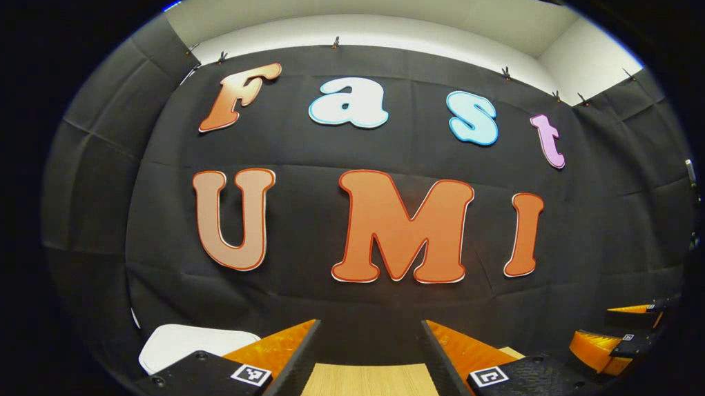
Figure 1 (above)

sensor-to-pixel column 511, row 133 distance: 589 mm
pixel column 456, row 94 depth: 628 mm
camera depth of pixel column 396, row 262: 517 mm
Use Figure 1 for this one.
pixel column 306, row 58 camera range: 672 mm
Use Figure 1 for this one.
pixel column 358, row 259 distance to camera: 521 mm
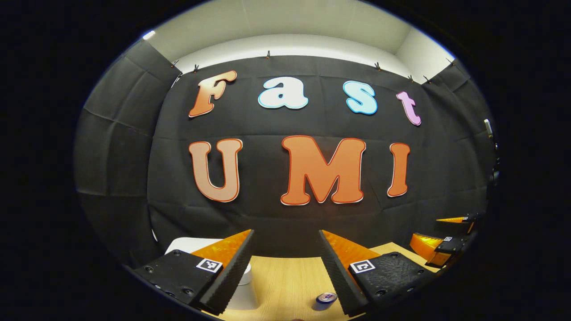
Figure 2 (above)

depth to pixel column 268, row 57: 638 mm
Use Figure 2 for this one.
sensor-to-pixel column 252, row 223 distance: 572 mm
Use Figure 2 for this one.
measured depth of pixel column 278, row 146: 586 mm
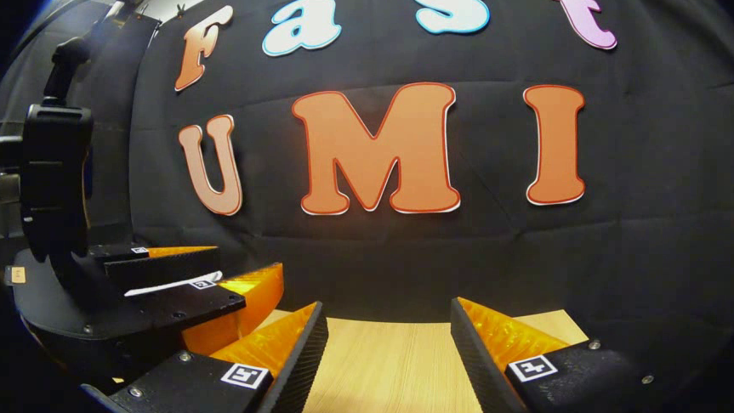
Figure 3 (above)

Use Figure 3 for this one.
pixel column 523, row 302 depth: 623 mm
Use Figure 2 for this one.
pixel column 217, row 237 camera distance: 575 mm
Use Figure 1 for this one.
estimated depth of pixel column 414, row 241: 522 mm
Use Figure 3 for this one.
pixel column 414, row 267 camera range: 661 mm
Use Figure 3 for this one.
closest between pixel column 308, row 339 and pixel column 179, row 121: pixel column 308, row 339
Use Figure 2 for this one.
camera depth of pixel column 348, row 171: 550 mm
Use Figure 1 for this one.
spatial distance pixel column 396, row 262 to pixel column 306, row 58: 859 mm
